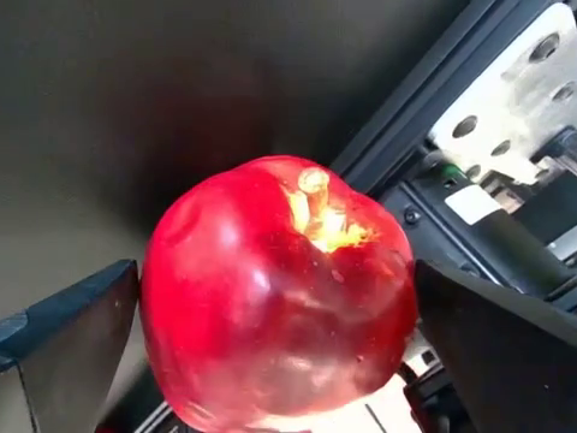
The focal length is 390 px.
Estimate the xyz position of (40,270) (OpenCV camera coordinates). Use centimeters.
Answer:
(-7.8, 1.7, 11.5)

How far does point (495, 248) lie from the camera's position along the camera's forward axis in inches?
5.19

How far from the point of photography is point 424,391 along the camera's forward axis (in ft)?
0.477

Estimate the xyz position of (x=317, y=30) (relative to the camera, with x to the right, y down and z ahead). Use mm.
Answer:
(8, -49, 103)

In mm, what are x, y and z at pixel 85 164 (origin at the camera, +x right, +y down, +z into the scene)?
(-52, -13, 95)

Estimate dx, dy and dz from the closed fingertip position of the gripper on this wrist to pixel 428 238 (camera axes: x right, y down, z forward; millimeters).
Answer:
(48, -10, 30)

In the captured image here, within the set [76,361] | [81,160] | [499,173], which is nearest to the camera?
[76,361]

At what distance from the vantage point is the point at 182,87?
0.308 feet

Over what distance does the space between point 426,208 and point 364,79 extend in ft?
0.160

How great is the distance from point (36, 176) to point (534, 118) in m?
0.175

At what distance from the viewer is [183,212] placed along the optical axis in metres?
0.094

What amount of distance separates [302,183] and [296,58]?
3.8 cm

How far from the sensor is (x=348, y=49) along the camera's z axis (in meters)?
0.115

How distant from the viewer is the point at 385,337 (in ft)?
0.307

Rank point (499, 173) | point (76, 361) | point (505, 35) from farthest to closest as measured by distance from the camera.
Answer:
point (499, 173), point (505, 35), point (76, 361)

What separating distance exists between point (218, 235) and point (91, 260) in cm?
6.3

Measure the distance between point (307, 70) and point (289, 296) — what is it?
0.066m

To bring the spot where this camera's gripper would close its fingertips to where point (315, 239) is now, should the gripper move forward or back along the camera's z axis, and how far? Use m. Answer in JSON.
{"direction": "back", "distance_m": 0.021}

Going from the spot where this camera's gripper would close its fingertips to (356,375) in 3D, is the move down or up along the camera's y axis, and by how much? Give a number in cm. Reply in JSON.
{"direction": "down", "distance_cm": 1.9}

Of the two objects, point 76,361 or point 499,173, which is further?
point 499,173

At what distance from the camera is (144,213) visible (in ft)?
0.395

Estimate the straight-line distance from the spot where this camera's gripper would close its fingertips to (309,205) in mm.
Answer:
28

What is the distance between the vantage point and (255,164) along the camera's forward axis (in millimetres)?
98

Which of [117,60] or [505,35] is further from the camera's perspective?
[505,35]

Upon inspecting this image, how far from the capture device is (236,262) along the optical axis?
0.272ft

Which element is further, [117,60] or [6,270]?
[6,270]
